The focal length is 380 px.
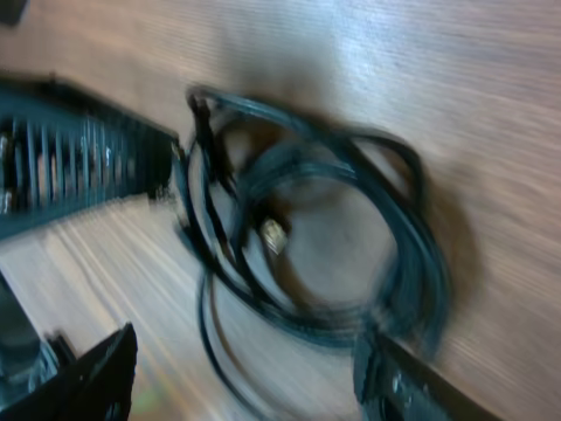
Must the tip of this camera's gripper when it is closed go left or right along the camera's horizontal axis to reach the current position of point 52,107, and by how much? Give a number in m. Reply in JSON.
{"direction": "left", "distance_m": 0.077}

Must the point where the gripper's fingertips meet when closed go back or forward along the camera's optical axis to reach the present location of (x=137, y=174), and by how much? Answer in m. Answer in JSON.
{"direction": "forward", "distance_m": 0.057}

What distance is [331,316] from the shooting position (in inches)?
8.33

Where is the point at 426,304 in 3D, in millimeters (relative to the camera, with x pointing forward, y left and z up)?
(175, -65, -42)

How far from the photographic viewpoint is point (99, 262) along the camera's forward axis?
0.377 meters

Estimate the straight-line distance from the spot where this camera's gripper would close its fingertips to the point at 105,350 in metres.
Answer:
0.035

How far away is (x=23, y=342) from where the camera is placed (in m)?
1.976

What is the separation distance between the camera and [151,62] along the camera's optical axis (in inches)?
11.59

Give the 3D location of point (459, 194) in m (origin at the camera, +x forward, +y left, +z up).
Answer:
(0.168, -0.076, 0.007)

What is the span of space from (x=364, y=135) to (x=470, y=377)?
0.119 m

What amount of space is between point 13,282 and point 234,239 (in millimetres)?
526

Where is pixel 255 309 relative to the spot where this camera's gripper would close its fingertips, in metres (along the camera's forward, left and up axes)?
(0.148, 0.009, -0.029)

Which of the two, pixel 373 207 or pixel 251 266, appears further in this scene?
pixel 251 266

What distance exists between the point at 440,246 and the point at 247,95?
141mm

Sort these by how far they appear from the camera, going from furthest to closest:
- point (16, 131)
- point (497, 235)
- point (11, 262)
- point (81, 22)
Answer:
point (11, 262)
point (81, 22)
point (497, 235)
point (16, 131)

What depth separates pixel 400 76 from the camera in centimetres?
17.9

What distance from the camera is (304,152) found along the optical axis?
208mm

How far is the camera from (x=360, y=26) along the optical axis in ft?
0.616

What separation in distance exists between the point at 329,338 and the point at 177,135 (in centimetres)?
18.0

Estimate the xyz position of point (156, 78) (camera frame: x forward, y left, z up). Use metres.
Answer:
(0.293, 0.099, 0.104)

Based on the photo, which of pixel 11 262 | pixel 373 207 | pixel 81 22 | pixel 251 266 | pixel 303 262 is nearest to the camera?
pixel 373 207

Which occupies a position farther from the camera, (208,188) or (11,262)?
(11,262)

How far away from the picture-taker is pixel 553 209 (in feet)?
0.488

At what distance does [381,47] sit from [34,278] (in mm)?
537

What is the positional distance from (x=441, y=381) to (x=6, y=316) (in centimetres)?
258.6

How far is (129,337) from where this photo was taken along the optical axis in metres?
0.087

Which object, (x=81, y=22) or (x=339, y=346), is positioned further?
(x=81, y=22)
